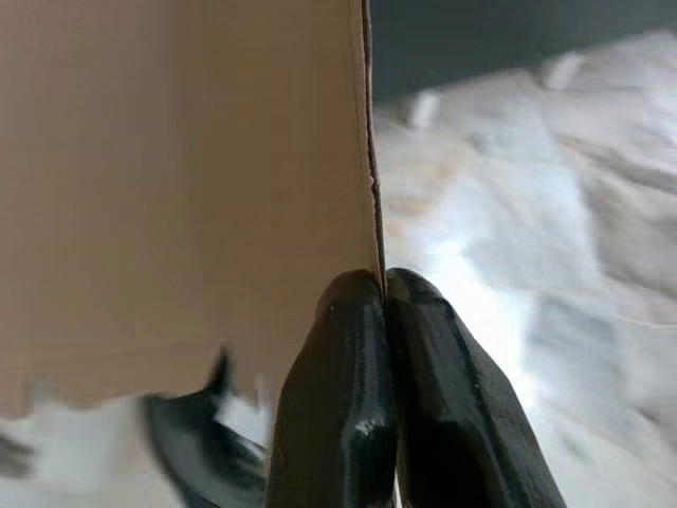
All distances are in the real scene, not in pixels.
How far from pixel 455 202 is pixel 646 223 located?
420mm

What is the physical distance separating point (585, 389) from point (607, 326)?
13.2 cm

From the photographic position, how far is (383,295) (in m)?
0.08

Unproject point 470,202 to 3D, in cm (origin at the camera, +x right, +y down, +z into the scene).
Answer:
(26.1, -10.0, 87.0)

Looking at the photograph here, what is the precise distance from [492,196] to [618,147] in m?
0.36

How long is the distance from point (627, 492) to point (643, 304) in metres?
0.34

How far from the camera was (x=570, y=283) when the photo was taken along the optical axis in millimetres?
833

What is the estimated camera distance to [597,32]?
0.81 m

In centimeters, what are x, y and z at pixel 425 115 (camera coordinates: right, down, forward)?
(17.5, -28.3, 89.1)

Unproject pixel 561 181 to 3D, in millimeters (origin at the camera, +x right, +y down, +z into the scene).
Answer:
(472, -152, 918)

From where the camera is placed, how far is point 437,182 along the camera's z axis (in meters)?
0.88

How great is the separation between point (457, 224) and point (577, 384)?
14.28 inches

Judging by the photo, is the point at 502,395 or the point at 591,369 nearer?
the point at 502,395

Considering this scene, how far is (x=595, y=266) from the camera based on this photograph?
2.793ft

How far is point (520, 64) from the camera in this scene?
0.78 meters

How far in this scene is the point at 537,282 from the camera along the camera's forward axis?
0.83 meters

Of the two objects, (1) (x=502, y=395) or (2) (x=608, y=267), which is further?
(2) (x=608, y=267)

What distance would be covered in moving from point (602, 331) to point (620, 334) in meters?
0.04

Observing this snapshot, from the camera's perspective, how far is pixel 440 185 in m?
0.88

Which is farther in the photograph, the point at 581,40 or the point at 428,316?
the point at 581,40

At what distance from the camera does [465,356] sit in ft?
0.21
